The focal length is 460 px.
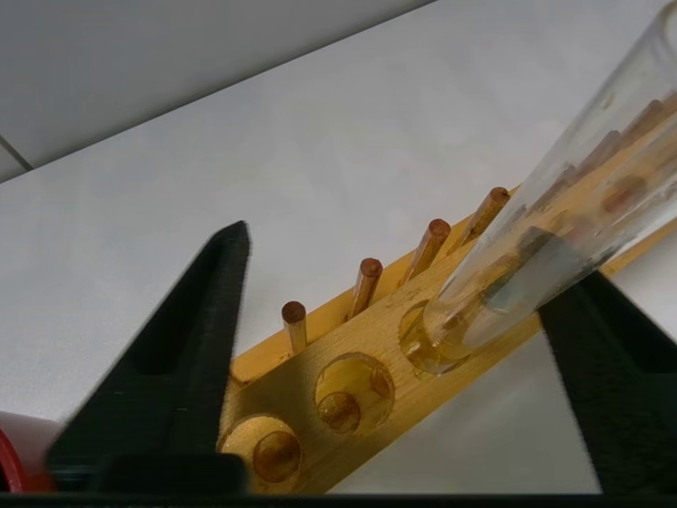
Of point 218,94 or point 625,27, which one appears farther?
point 625,27

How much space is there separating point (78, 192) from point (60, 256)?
3.8 cm

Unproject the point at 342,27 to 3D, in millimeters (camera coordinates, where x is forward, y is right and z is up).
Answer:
(302, 3, 152)

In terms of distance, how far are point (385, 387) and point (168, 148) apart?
7.95 inches

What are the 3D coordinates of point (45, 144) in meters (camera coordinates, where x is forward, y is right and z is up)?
(0.250, -0.160, 0.060)

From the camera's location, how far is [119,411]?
0.224ft

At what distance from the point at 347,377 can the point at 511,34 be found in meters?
0.292

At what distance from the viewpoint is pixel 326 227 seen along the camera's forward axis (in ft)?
0.812

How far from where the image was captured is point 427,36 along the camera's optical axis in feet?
1.029

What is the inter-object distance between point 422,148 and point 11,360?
0.787 feet

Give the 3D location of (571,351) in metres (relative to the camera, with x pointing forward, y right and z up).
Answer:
(0.092, 0.048, -0.020)

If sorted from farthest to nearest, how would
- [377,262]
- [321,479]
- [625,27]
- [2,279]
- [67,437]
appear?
[625,27]
[2,279]
[377,262]
[321,479]
[67,437]

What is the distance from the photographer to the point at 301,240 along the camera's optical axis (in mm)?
244

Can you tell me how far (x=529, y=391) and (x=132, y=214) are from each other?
222 millimetres

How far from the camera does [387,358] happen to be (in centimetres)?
13.3

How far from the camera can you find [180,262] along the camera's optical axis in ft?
0.775

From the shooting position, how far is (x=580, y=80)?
0.988 feet

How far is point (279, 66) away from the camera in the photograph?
29.5cm

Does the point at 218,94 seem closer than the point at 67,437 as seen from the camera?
No

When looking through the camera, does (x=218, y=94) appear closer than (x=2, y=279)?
No

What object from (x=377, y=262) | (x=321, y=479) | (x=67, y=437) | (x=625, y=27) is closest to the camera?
(x=67, y=437)

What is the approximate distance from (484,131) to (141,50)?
0.656 ft

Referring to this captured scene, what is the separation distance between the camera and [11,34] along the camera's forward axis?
0.649 feet
